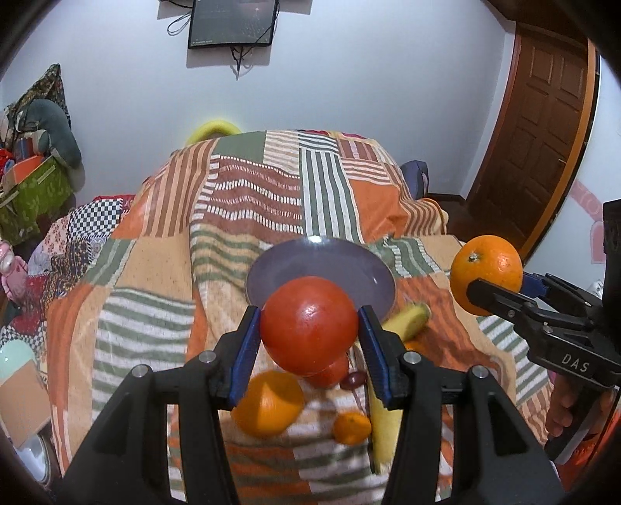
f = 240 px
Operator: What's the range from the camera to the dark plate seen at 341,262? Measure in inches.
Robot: 13.7 inches.
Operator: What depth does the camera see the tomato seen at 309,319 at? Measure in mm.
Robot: 98 millimetres.
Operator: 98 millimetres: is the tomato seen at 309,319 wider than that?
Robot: No.
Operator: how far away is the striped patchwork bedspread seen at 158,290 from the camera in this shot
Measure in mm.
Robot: 263 millimetres.
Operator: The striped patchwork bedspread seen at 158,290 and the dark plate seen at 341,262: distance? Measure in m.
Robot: 0.260 metres.
